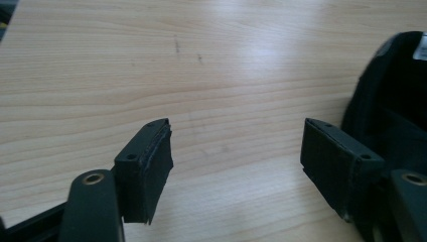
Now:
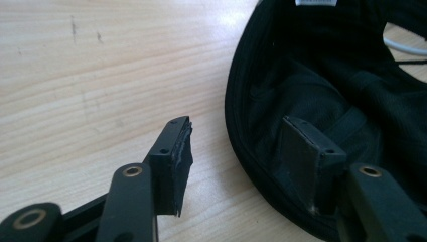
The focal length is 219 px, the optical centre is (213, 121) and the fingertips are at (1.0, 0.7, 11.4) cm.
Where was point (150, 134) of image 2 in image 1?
[255, 165]
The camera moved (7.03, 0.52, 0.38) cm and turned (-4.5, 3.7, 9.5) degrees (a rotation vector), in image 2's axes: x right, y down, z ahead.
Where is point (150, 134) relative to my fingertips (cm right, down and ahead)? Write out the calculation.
Same point in image 1: (255, 165)
Lens distortion: small
With the camera's turn undone = (255, 165) rotated by (4.5, -3.7, -9.5) degrees = (245, 141)
Parallax in x = 245 - 150 = 95 px
Pixels from centre = 245 - 213 = 32 px
Depth = (focal length * move right - pixels from centre * move ahead) / parallax = (219 * 7.03 - 32 * 0.38) / 95 = (1539.57 - 12.16) / 95 = 1527.41 / 95 = 16.1 cm
Right of the camera = (x - centre x) * depth / focal length = (150 - 213) * 16.1 / 219 = -4.6 cm
Down from the camera = (y - centre y) * depth / focal length = (134 - 121) * 16.1 / 219 = 1.0 cm
Offset = (right, down, depth) - fingertips = (-4.6, 1.0, 16.1) - (1.0, 0.7, 11.4) = (-5.6, 0.3, 4.7) cm
Would the fingertips close on that exact spot? no
